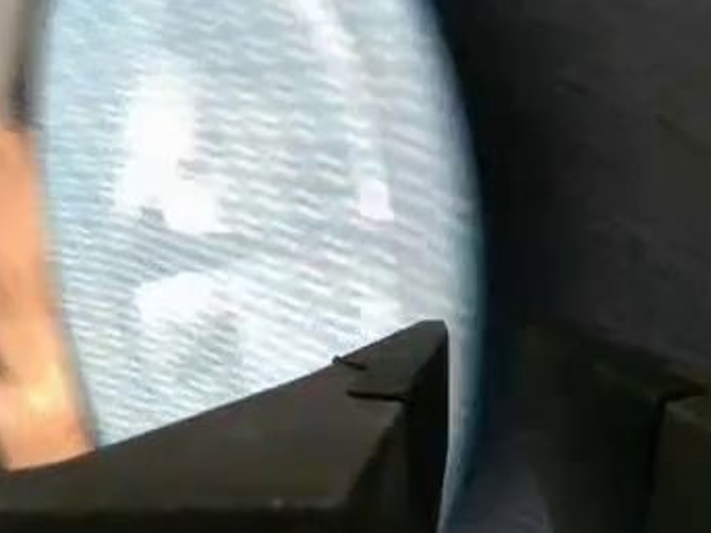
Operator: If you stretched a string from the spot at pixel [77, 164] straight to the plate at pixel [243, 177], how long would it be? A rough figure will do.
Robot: 11 centimeters
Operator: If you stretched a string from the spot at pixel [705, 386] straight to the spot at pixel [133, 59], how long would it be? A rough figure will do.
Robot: 22 centimeters
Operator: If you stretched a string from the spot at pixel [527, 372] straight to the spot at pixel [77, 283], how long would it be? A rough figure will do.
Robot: 23 centimeters
